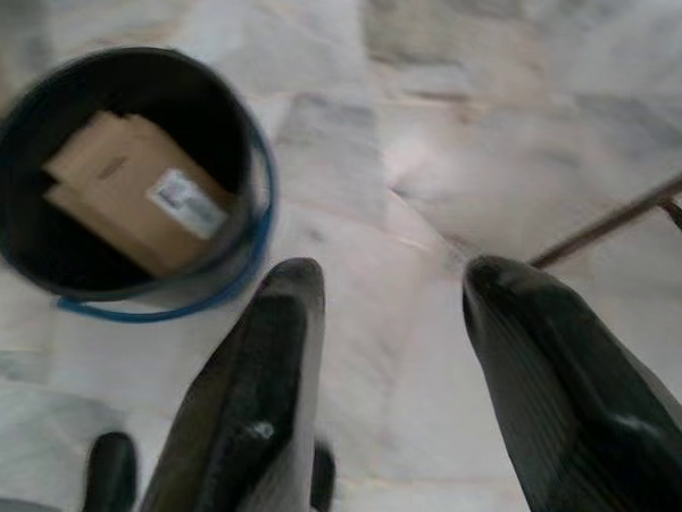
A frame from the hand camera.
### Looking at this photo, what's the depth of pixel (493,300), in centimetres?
The camera is 8.0 centimetres from pixel (493,300).

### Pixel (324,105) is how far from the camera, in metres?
Depth: 0.842 metres.

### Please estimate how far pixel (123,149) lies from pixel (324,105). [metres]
About 0.382 metres apart.

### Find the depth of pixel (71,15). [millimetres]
Around 899 millimetres.

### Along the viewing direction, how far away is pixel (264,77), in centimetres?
The camera is 85.8 centimetres from pixel (264,77).

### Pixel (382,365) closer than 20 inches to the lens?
No.

